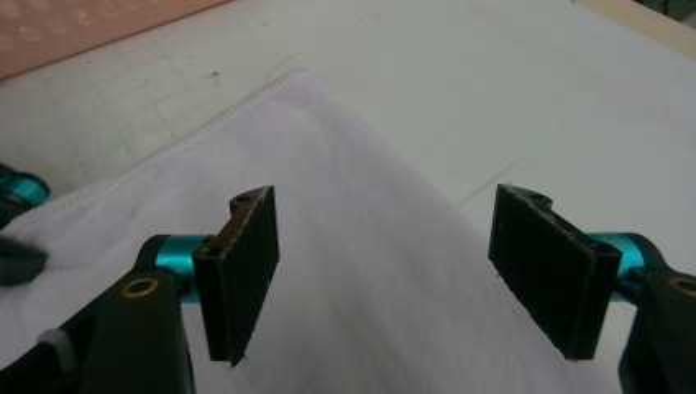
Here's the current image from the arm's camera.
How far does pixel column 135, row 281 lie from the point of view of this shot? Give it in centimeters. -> 7
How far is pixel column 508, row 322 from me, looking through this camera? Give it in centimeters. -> 14
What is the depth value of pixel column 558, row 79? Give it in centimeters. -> 22
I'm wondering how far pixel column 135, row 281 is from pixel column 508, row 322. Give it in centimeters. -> 14
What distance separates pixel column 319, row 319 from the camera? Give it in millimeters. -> 146
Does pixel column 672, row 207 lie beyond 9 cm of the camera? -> yes
